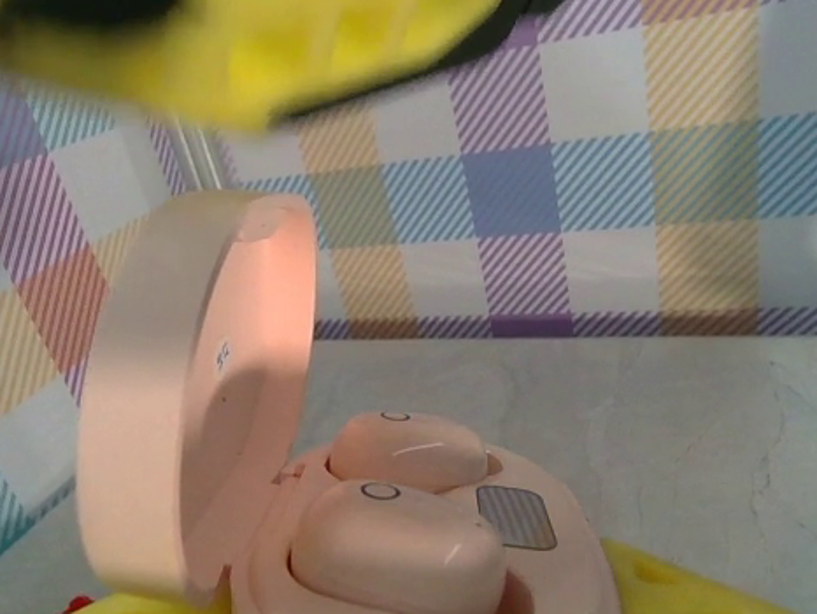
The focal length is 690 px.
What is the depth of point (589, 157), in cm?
63.4
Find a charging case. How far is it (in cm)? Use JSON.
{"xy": [195, 492], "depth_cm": 6.8}
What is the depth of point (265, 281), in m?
0.083
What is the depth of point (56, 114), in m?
0.612
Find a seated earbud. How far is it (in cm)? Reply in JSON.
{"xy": [405, 553], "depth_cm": 6.1}
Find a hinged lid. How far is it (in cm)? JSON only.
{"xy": [163, 414], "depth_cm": 5.1}
